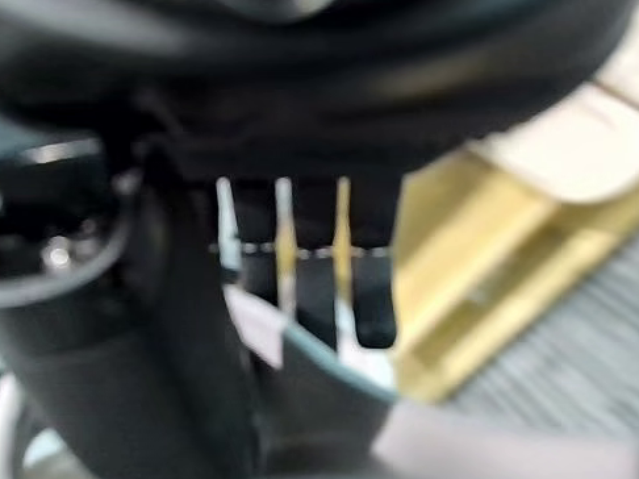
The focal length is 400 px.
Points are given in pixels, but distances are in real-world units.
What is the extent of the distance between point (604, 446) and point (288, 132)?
6.05 inches

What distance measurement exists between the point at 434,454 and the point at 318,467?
0.03 m

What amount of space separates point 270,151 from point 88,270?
0.107 ft

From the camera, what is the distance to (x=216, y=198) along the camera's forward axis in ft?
0.38

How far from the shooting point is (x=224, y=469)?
0.09 metres

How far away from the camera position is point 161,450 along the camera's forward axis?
0.07 m

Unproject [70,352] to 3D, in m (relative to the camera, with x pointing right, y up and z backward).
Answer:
(-0.038, -0.017, -0.059)

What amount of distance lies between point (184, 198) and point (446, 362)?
0.59 m

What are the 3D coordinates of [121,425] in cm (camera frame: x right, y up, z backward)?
(-3.6, -3.3, -6.9)

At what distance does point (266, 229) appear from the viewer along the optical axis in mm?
144

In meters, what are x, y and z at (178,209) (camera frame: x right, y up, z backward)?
(-0.024, 0.005, -0.067)

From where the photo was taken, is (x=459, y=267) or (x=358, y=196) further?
(x=459, y=267)

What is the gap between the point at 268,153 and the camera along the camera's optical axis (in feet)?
0.22

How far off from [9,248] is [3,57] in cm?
2.8

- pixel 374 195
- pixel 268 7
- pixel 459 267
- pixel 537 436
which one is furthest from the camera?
pixel 459 267

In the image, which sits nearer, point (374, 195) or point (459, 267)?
point (374, 195)

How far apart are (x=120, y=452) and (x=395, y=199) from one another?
0.10 meters

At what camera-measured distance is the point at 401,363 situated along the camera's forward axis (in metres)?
0.48

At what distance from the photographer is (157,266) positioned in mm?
62

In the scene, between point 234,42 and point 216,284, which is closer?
point 234,42

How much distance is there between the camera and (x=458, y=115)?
0.06 m

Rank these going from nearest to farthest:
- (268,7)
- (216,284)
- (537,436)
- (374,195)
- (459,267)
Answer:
(268,7) → (216,284) → (537,436) → (374,195) → (459,267)

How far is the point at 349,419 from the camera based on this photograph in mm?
110
